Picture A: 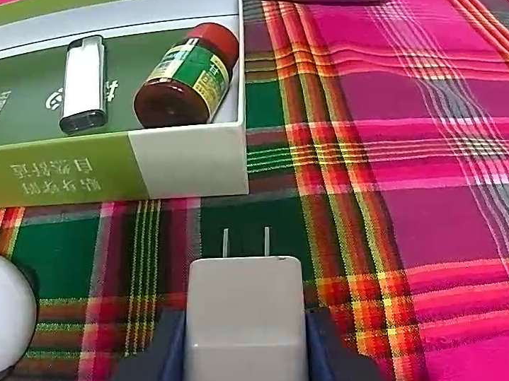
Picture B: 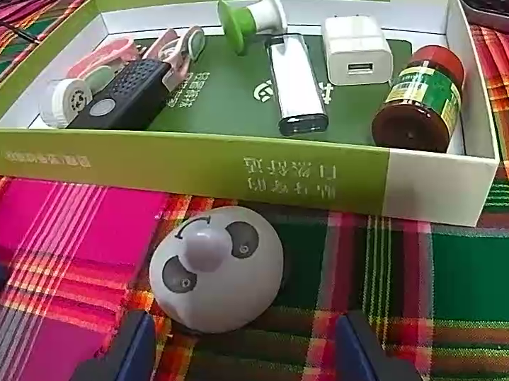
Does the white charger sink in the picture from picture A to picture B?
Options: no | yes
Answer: no
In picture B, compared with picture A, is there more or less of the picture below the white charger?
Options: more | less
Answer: more
